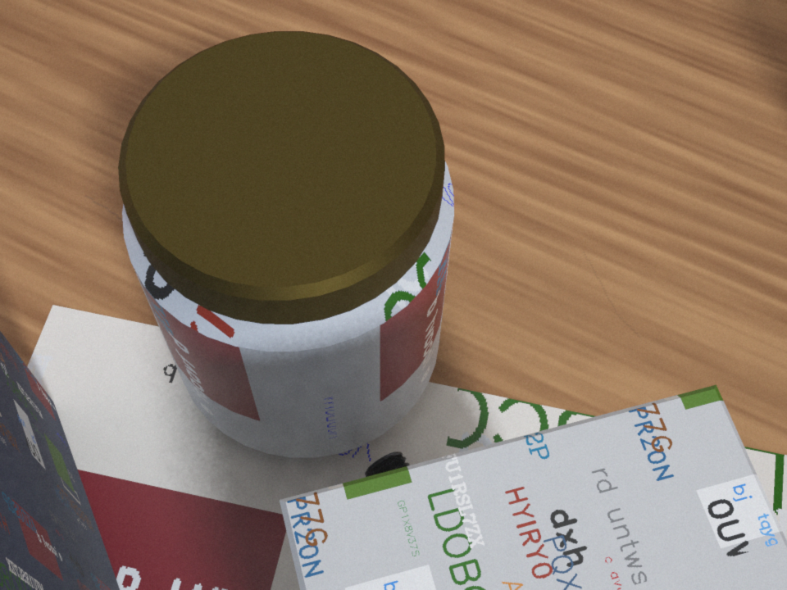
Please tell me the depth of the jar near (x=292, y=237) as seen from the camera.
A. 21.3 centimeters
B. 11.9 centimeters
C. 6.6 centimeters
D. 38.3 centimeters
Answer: A
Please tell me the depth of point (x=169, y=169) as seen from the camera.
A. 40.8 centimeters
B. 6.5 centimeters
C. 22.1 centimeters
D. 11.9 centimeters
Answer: C
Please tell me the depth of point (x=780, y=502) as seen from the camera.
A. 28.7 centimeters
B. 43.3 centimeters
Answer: A
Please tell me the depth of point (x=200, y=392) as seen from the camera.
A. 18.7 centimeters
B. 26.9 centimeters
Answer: B
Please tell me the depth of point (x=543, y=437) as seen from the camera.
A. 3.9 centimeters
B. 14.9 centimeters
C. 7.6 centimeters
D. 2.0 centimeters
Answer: B
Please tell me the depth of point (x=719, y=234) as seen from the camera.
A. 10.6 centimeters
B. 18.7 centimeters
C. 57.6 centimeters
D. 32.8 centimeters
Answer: D
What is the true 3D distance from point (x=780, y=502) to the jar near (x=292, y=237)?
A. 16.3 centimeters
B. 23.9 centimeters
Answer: A
